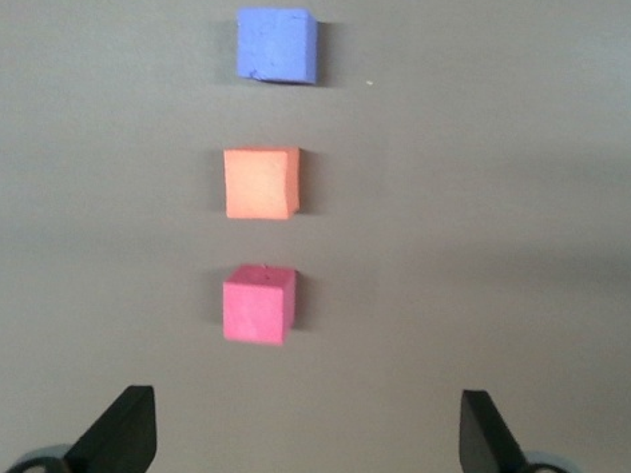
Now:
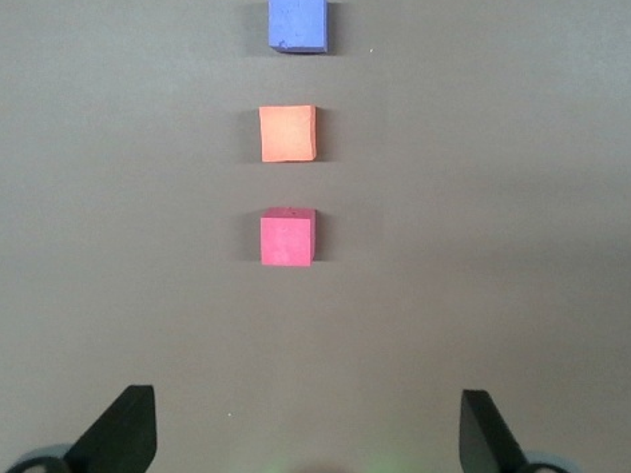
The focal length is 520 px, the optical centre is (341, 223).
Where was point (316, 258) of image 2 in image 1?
[295, 327]
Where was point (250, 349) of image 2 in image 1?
[216, 424]
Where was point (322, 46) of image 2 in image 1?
[305, 77]
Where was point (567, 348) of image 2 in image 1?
[599, 453]
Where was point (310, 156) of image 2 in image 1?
[285, 212]
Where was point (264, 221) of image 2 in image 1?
[227, 287]
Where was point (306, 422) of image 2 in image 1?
out of view
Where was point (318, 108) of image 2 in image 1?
[303, 151]
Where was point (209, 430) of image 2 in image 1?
out of view
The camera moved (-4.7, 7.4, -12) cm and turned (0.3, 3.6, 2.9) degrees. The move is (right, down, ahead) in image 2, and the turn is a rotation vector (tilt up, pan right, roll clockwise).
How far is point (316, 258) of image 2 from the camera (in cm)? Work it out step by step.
In image 1: (295, 327)
Lens distortion: small
With the camera's turn undone = (295, 327) rotated by (-0.3, -3.6, -2.9) degrees = (267, 334)
Disparity in y = 334 - 258 = 76 px
Pixels from centre = 334 - 223 = 111 px
Depth = (focal length × move down - pixels from centre × move ahead) / disparity = (520 × 7.4 - 111 × (-12)) / 76 = (3848 - (-1332)) / 76 = 5180 / 76 = 68.2 cm
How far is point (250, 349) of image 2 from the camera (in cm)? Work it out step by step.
In image 1: (216, 424)
Lens distortion: small
With the camera's turn undone = (216, 424) rotated by (-0.3, -3.6, -2.9) degrees = (191, 438)
Disparity in y = 438 - 349 = 89 px
Pixels from centre = 438 - 223 = 215 px
Depth = (focal length × move down - pixels from centre × move ahead) / disparity = (520 × 7.4 - 215 × (-12)) / 89 = (3848 - (-2580)) / 89 = 6428 / 89 = 72.2 cm
